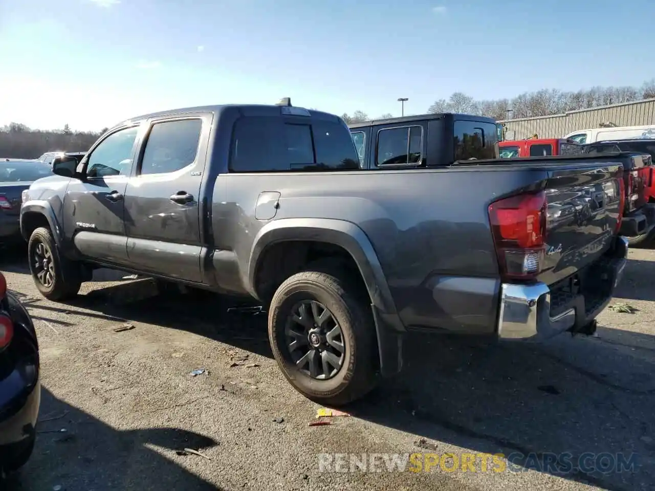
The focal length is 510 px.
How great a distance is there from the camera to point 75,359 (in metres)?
4.21

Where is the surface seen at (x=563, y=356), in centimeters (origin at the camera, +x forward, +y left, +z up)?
(425, -198, -93)

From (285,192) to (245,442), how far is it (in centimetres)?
159

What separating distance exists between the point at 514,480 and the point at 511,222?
4.36 ft

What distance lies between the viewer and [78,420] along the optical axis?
3234 millimetres

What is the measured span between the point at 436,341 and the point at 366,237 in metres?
2.00

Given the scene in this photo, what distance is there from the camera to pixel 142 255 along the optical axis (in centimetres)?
453

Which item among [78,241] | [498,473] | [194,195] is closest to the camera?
[498,473]

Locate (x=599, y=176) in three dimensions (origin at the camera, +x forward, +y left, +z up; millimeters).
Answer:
(3221, -1728, 437)

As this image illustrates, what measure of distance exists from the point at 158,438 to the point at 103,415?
20.6 inches

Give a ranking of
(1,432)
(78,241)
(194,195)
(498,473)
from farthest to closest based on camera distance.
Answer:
(78,241), (194,195), (498,473), (1,432)

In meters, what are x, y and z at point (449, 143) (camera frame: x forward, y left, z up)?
(7.11, -1.70, 1.42)

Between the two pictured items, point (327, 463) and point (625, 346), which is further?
point (625, 346)

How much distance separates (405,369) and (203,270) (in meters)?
1.78

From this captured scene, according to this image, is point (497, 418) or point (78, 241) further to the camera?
point (78, 241)

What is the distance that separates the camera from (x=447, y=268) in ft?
9.05

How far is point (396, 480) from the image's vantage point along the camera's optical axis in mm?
2625

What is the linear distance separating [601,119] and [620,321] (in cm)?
2920

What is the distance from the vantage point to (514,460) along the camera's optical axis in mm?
2793

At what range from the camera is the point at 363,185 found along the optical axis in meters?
3.04

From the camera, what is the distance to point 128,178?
4684 mm

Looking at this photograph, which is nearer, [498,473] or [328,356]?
[498,473]

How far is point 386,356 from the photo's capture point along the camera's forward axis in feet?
10.1
